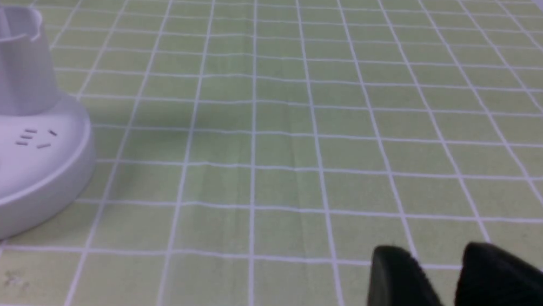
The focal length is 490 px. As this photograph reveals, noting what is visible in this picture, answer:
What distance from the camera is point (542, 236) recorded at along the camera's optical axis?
0.32 meters

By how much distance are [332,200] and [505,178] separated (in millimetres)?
131

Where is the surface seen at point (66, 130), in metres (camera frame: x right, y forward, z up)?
(-0.133, 0.315, 0.015)

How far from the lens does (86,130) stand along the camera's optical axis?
0.32 m

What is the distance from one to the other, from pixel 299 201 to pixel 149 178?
10.4 cm

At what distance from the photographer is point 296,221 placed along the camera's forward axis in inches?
12.27

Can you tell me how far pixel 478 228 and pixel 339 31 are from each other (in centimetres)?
28.2

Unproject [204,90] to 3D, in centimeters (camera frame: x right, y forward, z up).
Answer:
(-5.8, 42.1, 5.4)

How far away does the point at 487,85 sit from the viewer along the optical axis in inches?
18.10

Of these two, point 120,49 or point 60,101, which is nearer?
point 60,101

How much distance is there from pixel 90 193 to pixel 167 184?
5.0 centimetres

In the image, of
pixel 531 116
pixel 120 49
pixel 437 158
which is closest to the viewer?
pixel 437 158

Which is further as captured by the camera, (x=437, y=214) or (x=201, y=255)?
(x=437, y=214)

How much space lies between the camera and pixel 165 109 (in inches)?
15.58

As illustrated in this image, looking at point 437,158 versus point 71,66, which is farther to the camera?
point 71,66

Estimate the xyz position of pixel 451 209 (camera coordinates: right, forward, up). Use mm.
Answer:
(120, 331, -38)

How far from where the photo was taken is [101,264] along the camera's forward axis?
10.86 inches

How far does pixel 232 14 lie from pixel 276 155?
0.808 feet

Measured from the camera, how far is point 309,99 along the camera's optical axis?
0.42 m

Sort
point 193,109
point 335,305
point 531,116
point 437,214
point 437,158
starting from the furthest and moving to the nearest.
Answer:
point 531,116, point 193,109, point 437,158, point 437,214, point 335,305

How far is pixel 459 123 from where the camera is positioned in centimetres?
40.9

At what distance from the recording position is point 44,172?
11.33 inches

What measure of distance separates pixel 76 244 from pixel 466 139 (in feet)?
0.97
